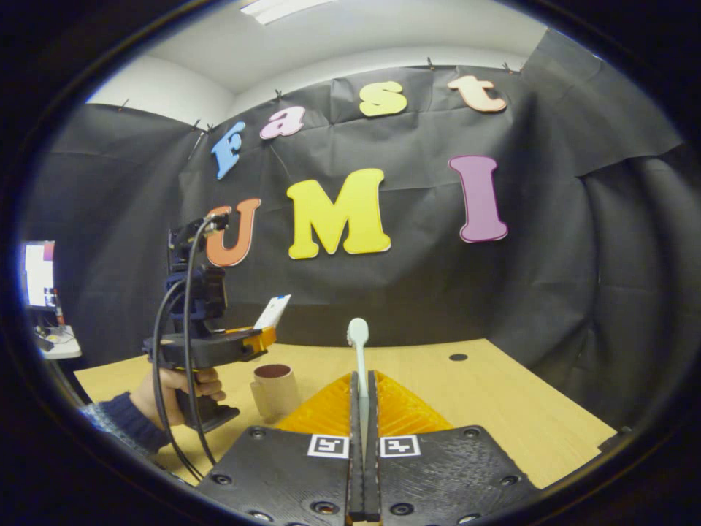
What depth does the camera see the cup at pixel (275, 389) at?
32.5 centimetres.
Let me check the distance from the desktop at pixel (496, 401) to the cup at pixel (275, 389).
39.8 centimetres.
is the camera less than 20 centimetres away from the toothbrush at pixel (358, 340)
Reply YES or NO.
YES.
quick check: the spot at pixel (462, 313) or the desktop at pixel (496, 401) closer to cam?
The desktop at pixel (496, 401).
The spot at pixel (396, 210) and the spot at pixel (499, 237): which one is nearer to the camera?
The spot at pixel (499, 237).
What's the depth to the spot at pixel (299, 118)?
87.2 centimetres.
20 centimetres: is the spot at pixel (434, 397) farther than that from the camera? Reply YES or NO.
YES.
How far does the spot at pixel (343, 96) lie from the point of view of this shot?
80.7 centimetres.
